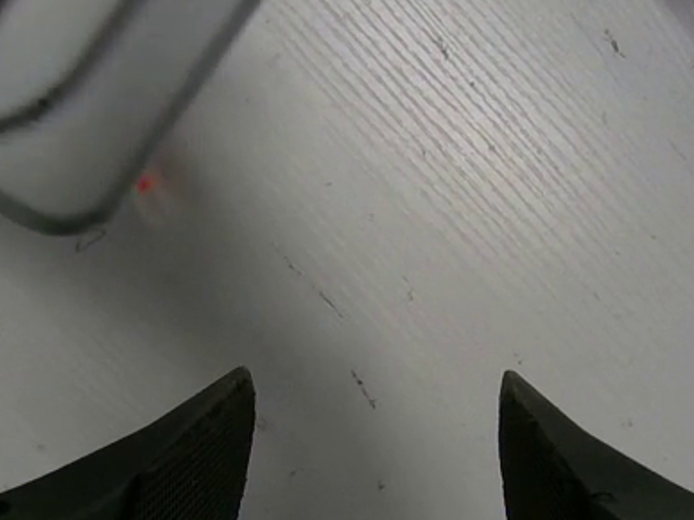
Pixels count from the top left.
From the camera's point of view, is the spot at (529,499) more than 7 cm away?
Yep
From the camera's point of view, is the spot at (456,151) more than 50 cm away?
Nope
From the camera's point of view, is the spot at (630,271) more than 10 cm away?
Yep
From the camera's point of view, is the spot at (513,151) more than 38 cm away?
Nope
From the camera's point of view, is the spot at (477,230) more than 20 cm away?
Yep
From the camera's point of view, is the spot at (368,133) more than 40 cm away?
Nope
